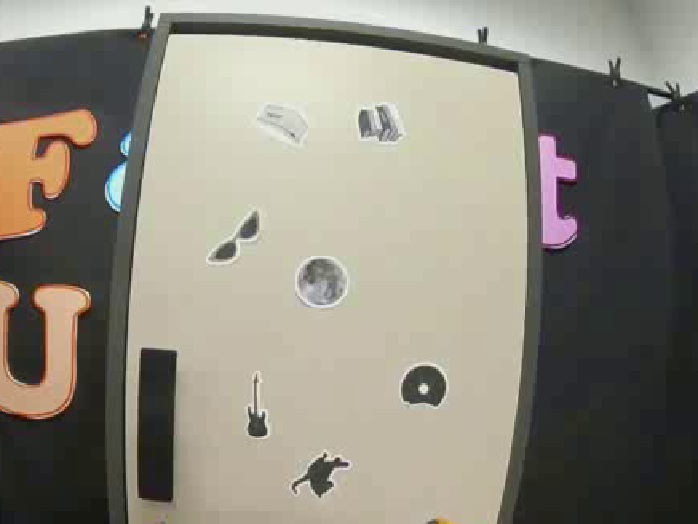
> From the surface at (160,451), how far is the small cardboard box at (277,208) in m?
not in frame
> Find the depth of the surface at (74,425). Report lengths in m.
0.861
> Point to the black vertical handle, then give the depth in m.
(157,425), 0.361 metres
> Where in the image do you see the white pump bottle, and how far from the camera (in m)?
can't see any white pump bottle
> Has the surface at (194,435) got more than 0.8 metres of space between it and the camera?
nope
